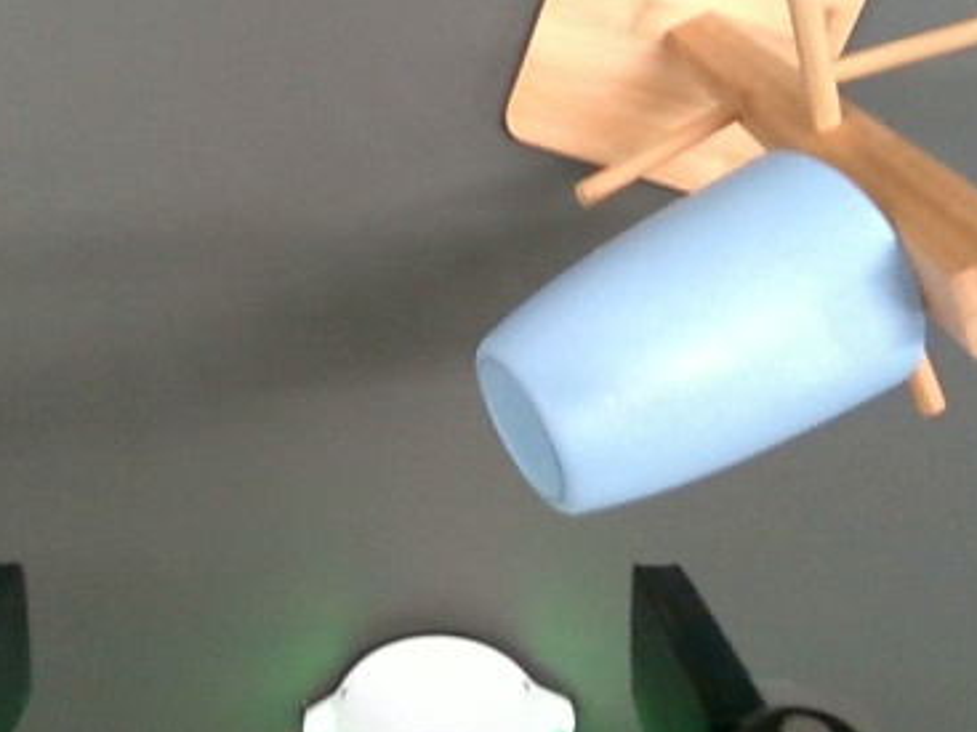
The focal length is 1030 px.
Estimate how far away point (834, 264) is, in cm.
26.5
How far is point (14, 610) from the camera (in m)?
0.15
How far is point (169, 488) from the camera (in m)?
0.67
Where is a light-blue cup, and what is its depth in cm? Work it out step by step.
Location: (757, 310)
Endpoints: (501, 436), (896, 238)
Span in the image = √((896 − 501)² + (436 − 238)²) = 442 px
True span ≈ 11.7 cm
Distance = focal length × true span ÷ span in the image = 1030 × 11.7 ÷ 442 = 27.3 cm
